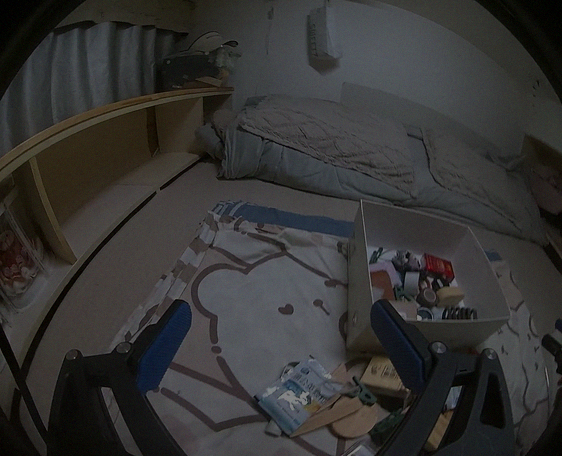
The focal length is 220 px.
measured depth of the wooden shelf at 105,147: 0.53 m
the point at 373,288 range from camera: 0.33 m
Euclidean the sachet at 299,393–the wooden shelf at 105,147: 0.88 m
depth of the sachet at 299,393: 0.21 m
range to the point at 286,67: 0.83 m
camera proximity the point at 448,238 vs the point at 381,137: the point at 448,238
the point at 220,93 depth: 0.81 m
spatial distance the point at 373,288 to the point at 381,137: 0.68 m
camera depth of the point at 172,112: 0.72 m
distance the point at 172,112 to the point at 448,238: 1.07 m
